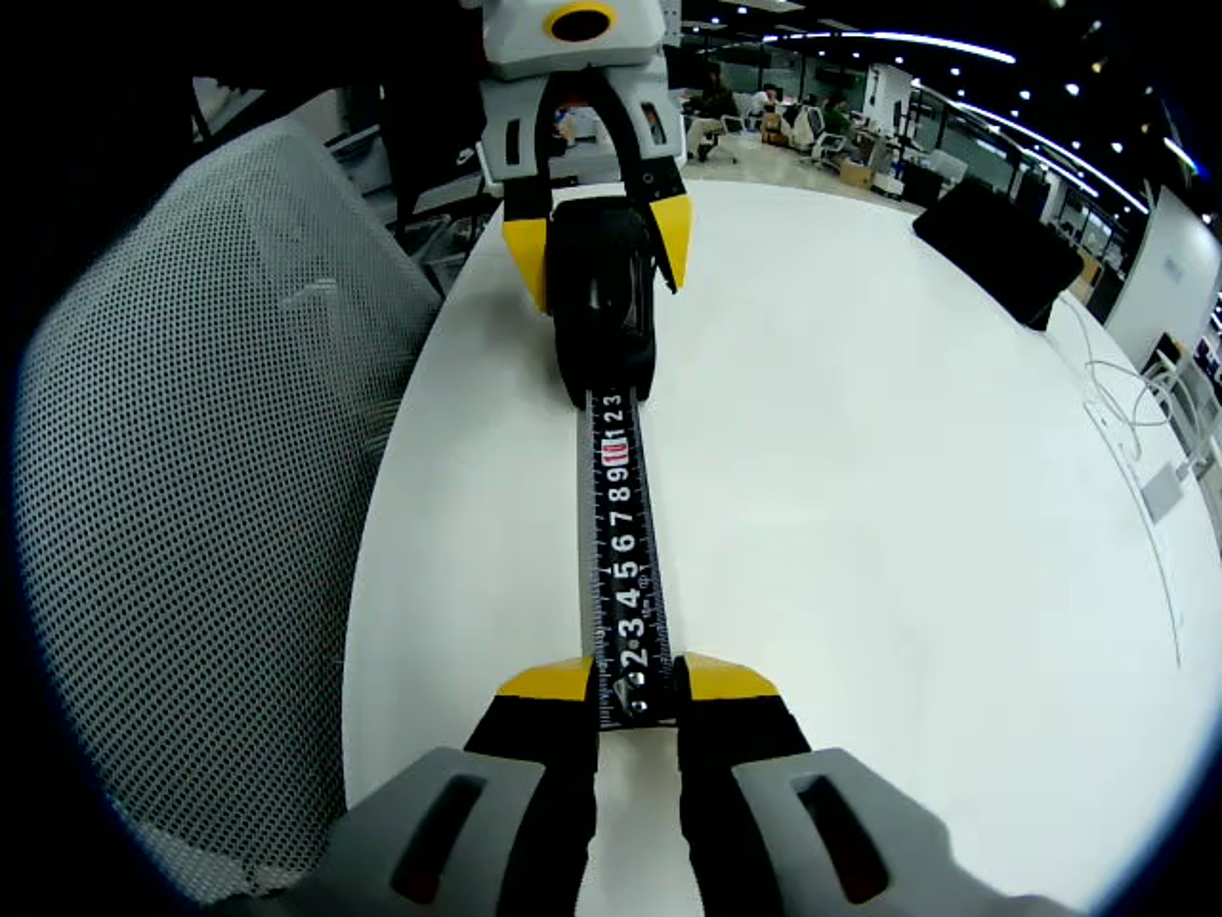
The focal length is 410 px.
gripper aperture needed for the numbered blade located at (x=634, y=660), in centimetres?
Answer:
about 2.2 centimetres
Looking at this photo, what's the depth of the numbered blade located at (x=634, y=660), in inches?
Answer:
about 4.6 inches
